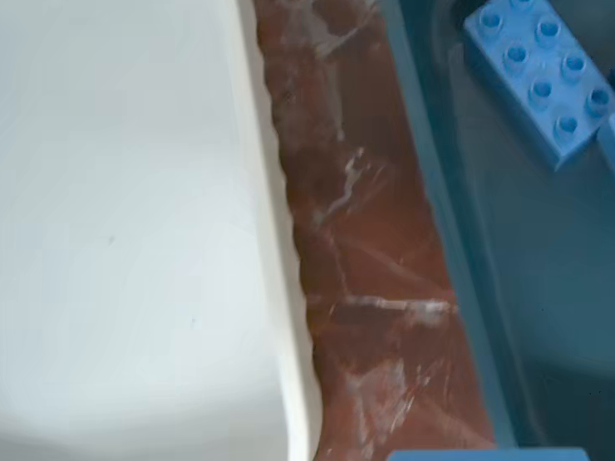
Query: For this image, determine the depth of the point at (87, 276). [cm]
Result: 26.3 centimetres
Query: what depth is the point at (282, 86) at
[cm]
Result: 25.7 centimetres
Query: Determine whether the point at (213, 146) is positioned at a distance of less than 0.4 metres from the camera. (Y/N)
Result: Y
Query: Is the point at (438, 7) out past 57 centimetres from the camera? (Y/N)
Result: N
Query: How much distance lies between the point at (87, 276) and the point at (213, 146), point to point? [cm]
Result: 6.9 centimetres
